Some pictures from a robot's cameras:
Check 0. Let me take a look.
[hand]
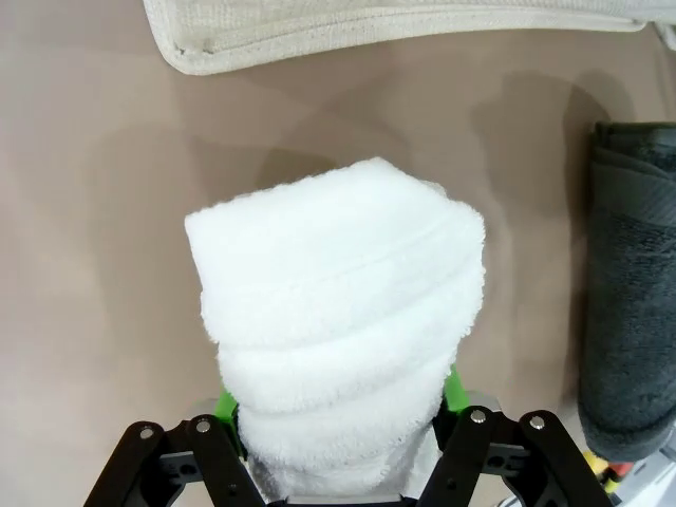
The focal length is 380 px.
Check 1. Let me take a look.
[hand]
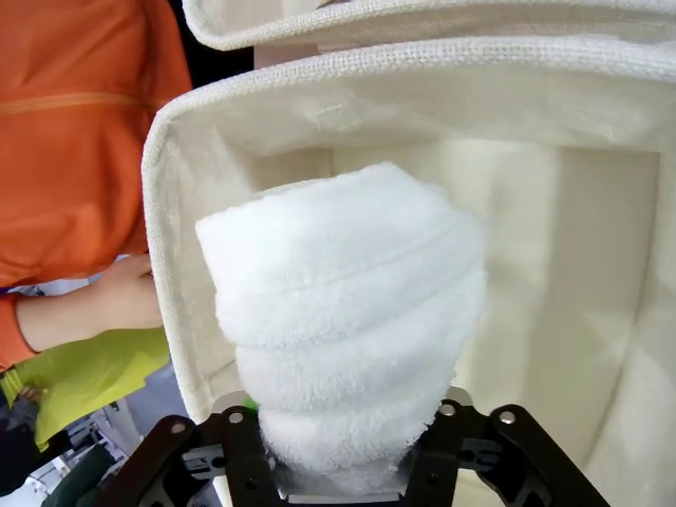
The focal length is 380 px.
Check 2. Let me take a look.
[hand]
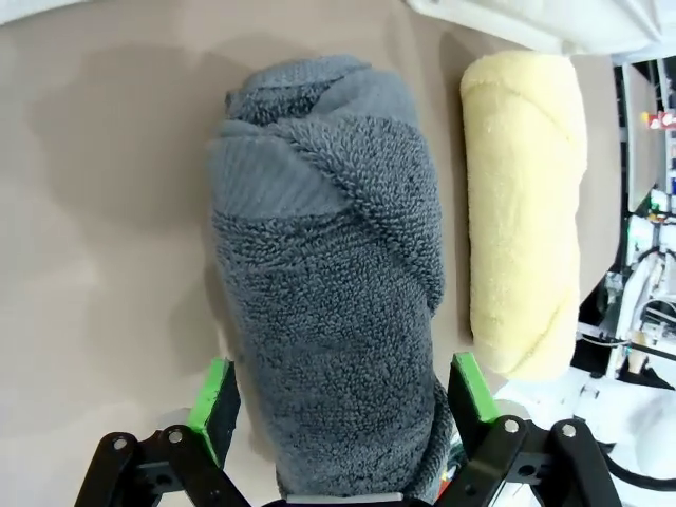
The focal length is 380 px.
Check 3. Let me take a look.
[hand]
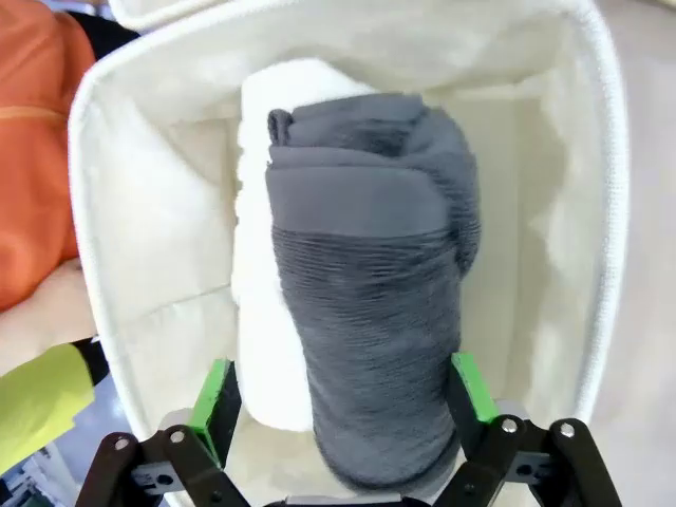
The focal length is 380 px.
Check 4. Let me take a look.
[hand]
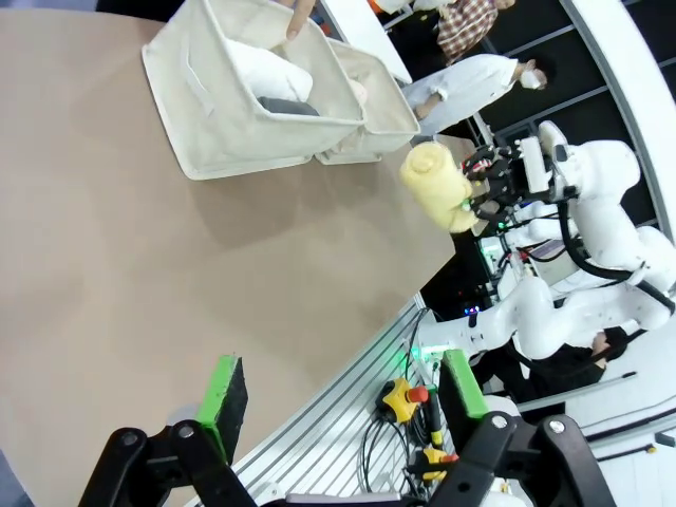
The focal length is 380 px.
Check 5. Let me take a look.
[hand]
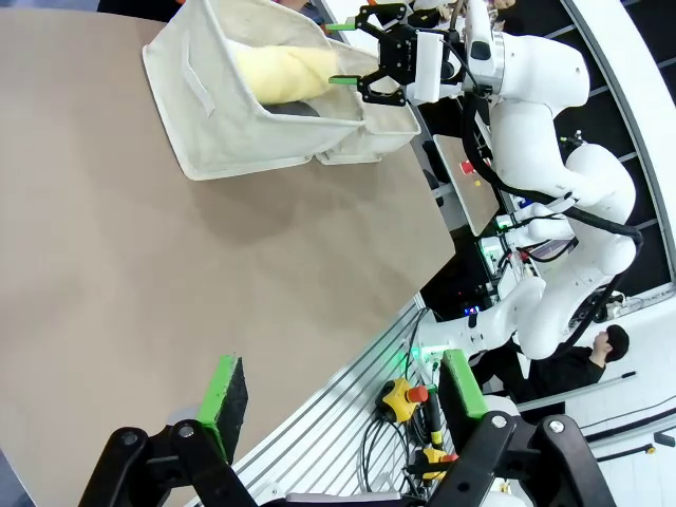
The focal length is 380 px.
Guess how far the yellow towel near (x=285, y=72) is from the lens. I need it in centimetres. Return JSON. {"result_cm": 45.1}
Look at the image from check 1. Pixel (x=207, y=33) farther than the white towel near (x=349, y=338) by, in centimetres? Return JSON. {"result_cm": 4.6}
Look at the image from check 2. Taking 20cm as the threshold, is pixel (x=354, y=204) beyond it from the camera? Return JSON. {"result": false}
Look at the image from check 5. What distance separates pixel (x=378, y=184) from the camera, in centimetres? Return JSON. {"result_cm": 86.7}
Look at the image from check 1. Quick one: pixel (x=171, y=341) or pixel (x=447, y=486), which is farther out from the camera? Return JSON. {"result": "pixel (x=171, y=341)"}
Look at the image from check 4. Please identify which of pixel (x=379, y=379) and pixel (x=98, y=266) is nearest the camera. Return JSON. {"result": "pixel (x=98, y=266)"}
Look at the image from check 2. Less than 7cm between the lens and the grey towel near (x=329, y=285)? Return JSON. {"result": false}
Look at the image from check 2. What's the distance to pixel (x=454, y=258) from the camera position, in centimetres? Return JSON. {"result_cm": 24.7}
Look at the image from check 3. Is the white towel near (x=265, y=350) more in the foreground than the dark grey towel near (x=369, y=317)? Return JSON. {"result": false}
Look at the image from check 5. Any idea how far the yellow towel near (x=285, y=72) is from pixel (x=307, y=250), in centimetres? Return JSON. {"result_cm": 26.3}
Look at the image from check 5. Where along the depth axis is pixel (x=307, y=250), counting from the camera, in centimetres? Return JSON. {"result_cm": 58.0}
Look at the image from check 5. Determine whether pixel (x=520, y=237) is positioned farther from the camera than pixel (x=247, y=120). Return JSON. {"result": true}
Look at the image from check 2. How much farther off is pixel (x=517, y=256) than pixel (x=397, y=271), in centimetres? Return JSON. {"result_cm": 10.1}
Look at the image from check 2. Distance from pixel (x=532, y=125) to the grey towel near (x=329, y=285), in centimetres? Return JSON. {"result_cm": 15.9}
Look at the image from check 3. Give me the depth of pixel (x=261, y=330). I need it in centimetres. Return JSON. {"result_cm": 19.7}
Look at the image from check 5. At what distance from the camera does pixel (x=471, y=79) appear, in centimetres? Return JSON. {"result_cm": 40.4}
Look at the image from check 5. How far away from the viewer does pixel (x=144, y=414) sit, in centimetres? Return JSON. {"result_cm": 30.2}
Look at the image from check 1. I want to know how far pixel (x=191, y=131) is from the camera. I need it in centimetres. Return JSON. {"result_cm": 13.9}
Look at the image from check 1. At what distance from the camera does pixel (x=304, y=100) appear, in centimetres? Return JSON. {"result_cm": 11.5}
